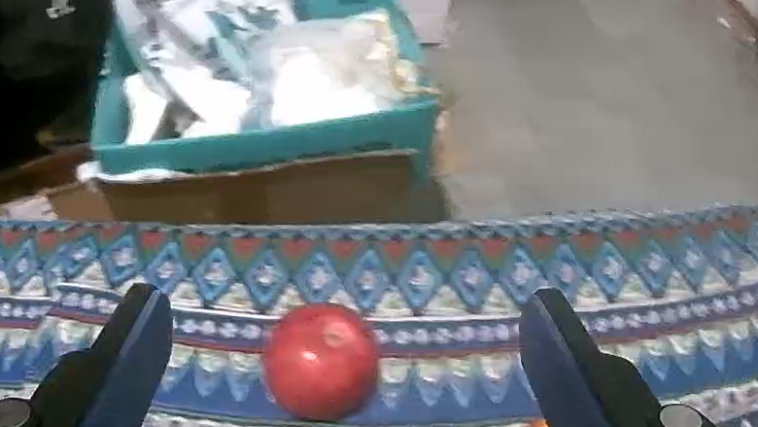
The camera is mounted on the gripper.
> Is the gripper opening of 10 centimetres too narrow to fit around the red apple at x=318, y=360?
No
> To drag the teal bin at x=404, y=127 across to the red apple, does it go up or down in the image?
down
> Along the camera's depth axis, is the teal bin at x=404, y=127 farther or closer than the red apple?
farther
